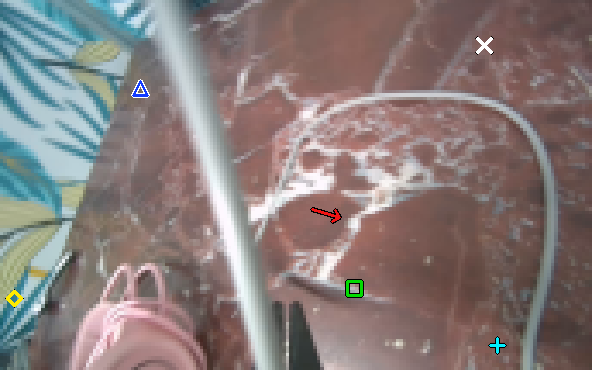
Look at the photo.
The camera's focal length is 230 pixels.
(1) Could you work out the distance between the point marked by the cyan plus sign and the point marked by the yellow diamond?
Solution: Around 85.4 centimeters, point to point.
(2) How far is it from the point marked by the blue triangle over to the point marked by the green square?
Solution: Just about 55.2 centimeters.
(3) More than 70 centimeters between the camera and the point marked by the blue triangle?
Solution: no
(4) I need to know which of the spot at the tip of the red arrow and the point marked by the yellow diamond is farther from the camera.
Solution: The point marked by the yellow diamond is further away.
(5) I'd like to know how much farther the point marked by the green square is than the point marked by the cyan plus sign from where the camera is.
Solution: It's 4.1 centimeters farther away.
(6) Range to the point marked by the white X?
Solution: Roughly 15.8 centimeters from the viewpoint.
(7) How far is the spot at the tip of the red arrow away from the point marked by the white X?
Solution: Around 14.7 centimeters.
